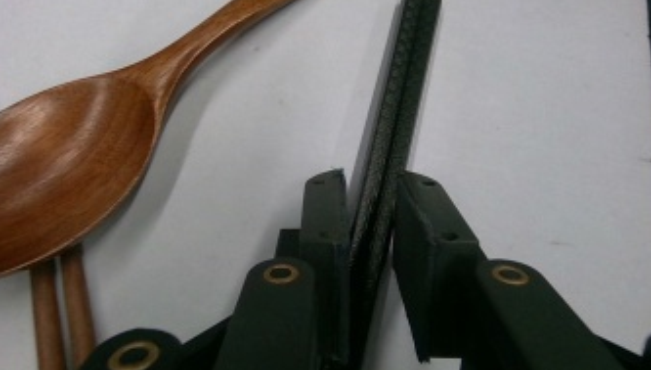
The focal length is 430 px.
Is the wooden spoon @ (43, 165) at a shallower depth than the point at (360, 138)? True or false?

true

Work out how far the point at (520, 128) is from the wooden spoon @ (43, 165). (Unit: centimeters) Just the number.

13.2

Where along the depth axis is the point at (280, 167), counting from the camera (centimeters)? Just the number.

12.2

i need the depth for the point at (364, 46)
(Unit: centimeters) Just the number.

14.0

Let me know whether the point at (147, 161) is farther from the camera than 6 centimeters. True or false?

true

